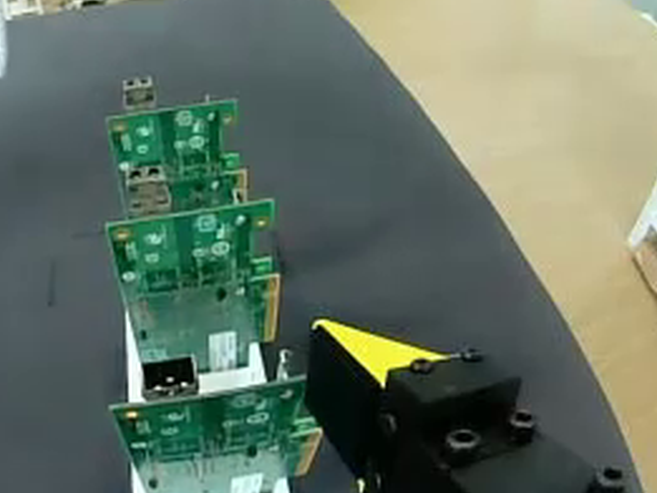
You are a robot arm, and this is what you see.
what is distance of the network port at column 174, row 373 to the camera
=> The network port at column 174, row 373 sits about 5.6 inches away.
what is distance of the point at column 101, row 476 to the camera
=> The point at column 101, row 476 sits about 10.0 inches away.
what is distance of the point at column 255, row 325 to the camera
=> The point at column 255, row 325 sits about 10.1 inches away.
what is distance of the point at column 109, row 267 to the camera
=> The point at column 109, row 267 sits about 14.0 inches away.
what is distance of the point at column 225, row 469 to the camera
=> The point at column 225, row 469 sits about 7.5 inches away.
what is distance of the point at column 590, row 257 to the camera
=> The point at column 590, row 257 sits about 56.3 inches away.
